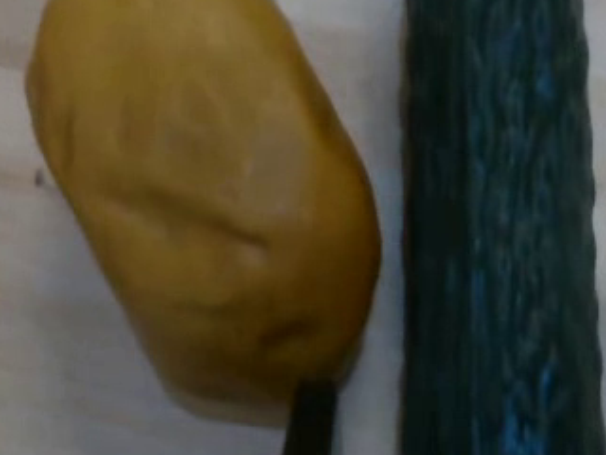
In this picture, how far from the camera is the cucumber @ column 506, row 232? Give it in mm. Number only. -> 198
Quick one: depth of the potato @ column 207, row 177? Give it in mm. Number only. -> 196
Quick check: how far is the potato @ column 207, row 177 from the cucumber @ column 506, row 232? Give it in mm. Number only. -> 53
